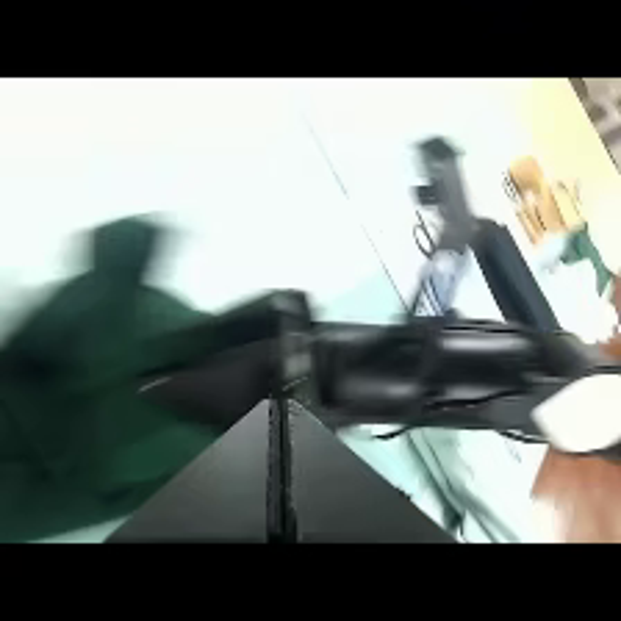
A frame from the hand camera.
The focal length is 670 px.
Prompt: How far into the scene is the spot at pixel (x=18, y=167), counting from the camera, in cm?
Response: The depth is 52.9 cm.

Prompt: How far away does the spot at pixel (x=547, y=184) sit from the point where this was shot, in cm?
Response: Close to 167.6 cm.

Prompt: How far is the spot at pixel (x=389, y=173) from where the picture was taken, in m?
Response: It's 1.033 m away.

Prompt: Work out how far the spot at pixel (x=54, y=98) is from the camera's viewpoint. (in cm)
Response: The camera is 57.9 cm from the spot at pixel (x=54, y=98).

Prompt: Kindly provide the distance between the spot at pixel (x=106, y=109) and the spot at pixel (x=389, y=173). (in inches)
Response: 20.7 in

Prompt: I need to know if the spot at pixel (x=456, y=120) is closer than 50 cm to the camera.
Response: no

